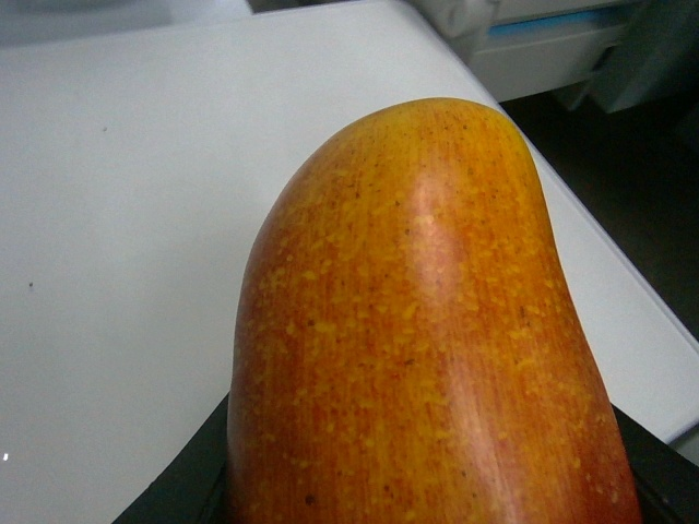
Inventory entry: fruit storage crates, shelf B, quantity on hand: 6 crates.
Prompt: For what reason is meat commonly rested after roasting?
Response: Resting allows the juices to redistribute, so that the meat remains moist when it is carved.

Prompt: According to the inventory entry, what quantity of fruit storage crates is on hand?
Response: 6 crates

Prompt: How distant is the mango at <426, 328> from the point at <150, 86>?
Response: 0.207 metres

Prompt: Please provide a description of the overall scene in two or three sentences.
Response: A large, smooth object with a speckled orange, red and yellow skin, resembling a mango, dominates the foreground. Behind it lies a pale, flat surface with a few small dark specks, and dark parts are visible at the lower edge on either side of the object. The background at the upper right contains pale furnishings with a blue stripe and a dark area.

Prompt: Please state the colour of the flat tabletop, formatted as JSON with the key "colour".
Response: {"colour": "white"}

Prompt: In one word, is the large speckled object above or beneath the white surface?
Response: Above

